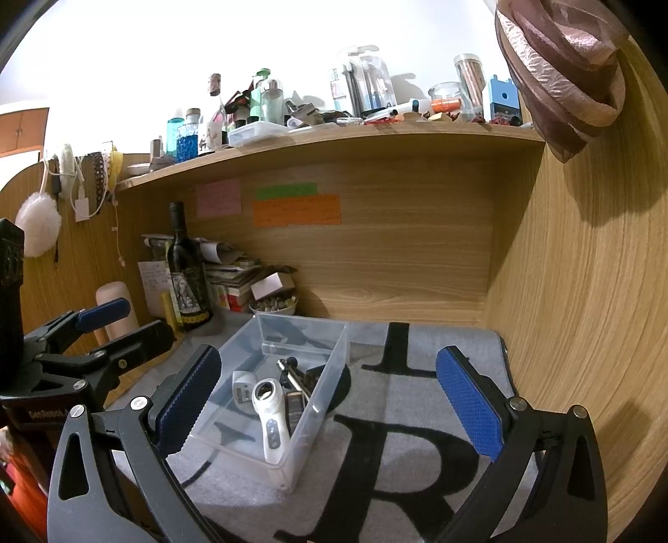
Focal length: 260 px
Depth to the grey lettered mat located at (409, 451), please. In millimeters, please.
231 mm from the camera.
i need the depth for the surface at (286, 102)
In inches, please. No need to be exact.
16 in or so.
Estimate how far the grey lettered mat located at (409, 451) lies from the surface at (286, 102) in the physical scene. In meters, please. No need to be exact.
That's roughly 0.57 m.
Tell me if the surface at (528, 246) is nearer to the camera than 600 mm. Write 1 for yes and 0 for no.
1
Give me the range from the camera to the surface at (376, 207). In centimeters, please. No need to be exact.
49 cm, roughly.
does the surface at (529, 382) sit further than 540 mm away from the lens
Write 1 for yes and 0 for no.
0
